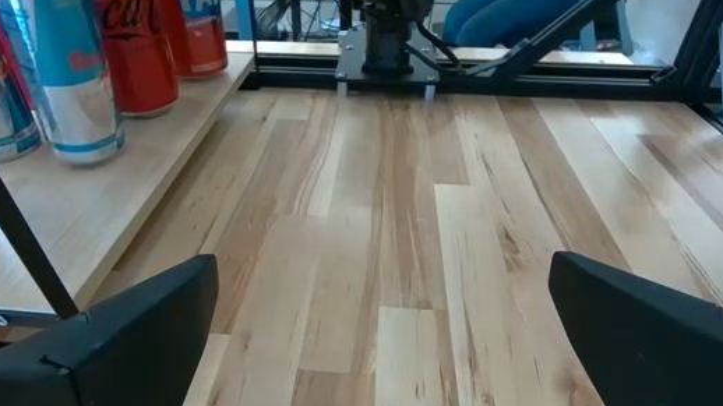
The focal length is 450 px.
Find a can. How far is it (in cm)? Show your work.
Location: (63, 74)
Edge pixels: (18, 68), (98, 32)
Span in the image = √((98 - 18)² + (68 - 32)²) = 88 px
True span ≈ 5.5 cm
Distance from the camera = focal length × true span / span in the image = 450 × 5.5 / 88 = 28.1 cm
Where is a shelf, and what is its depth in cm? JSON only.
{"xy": [176, 149], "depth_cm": 36.3}
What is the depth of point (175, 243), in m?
0.336
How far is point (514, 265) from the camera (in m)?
0.318
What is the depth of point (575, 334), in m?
0.097
